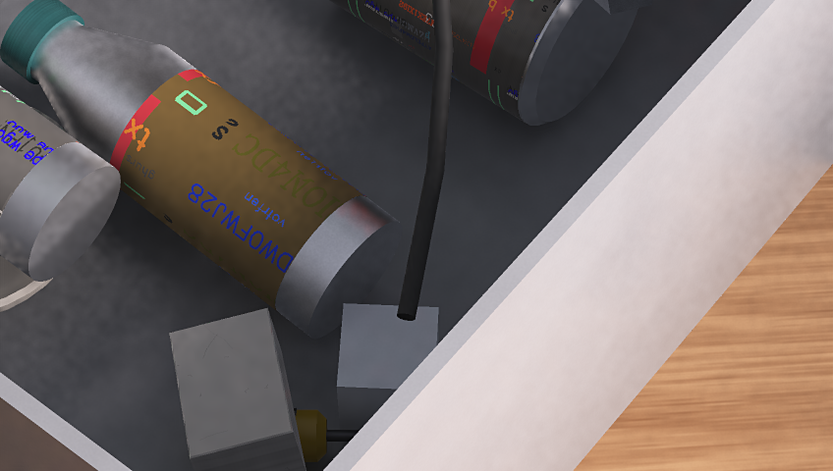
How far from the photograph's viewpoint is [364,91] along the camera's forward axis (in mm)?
876

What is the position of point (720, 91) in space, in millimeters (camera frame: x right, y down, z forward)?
(91, -43, 690)

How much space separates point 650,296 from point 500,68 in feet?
0.380

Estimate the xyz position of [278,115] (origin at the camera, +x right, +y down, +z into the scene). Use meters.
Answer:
(-0.052, -0.045, 0.870)

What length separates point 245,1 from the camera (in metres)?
0.900

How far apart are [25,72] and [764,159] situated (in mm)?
263

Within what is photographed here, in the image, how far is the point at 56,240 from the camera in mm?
779

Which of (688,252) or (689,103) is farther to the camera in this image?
(688,252)

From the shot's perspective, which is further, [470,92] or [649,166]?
[470,92]

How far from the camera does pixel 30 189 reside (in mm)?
764

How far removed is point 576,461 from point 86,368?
0.174 meters

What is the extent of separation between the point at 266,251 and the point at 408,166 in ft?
0.310

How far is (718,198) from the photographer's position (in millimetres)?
754

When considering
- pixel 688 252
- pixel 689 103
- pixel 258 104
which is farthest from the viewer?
pixel 258 104

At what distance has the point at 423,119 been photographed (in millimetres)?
868

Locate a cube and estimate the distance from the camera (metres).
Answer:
(378, 356), 0.775 metres

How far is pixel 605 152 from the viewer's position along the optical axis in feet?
2.819

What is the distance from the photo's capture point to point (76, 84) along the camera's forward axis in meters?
0.808
